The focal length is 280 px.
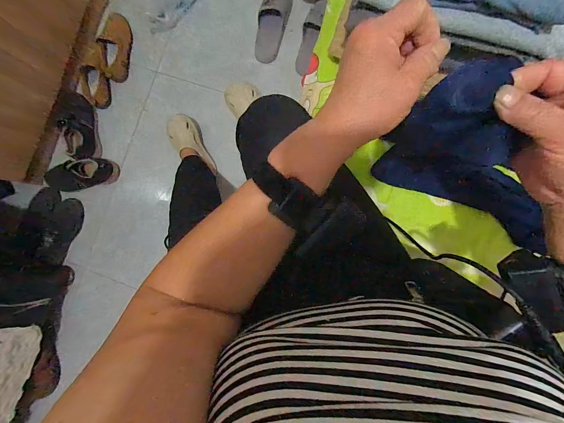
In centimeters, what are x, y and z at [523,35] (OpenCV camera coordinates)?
(27.8, -20.2, 31.9)

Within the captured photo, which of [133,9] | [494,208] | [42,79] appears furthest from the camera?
[133,9]

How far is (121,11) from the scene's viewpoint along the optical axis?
1.03 metres

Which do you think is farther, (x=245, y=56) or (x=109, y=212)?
(x=245, y=56)

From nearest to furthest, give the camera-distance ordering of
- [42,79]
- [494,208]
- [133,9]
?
[494,208], [42,79], [133,9]

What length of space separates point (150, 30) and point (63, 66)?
1.099ft

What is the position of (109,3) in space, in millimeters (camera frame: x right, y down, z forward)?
(-637, -771, 1031)

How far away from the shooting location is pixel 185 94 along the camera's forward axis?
1139 millimetres

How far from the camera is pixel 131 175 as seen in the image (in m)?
1.06

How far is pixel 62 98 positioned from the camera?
96.7 cm

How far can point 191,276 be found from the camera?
226 millimetres

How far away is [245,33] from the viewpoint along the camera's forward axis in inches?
45.53

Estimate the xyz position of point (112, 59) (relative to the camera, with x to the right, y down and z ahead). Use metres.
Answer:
(-0.632, -0.568, 1.038)

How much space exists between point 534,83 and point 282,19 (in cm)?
106.3

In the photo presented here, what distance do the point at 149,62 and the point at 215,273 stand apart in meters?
1.15

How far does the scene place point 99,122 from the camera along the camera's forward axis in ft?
3.41

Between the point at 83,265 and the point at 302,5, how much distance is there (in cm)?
121.0

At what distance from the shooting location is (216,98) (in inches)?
46.25

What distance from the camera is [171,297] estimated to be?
218 mm

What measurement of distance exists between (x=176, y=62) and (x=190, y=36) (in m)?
0.12

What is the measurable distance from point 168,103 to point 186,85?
4.37 inches
